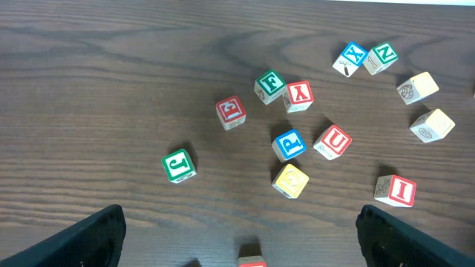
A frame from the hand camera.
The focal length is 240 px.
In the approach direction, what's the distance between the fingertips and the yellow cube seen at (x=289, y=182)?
The yellow cube seen at (x=289, y=182) is 15.8 cm ahead.
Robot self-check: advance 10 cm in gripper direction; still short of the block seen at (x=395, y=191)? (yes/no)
Yes
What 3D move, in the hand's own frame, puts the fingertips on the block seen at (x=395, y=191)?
In the gripper frame, the offset from the fingertips to the block seen at (x=395, y=191) is 18.6 cm right, 11.5 cm down and 15.5 cm forward.
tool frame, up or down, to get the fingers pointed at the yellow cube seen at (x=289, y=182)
In the gripper's frame, pointing straight at the yellow cube seen at (x=289, y=182) requires the gripper to move down.
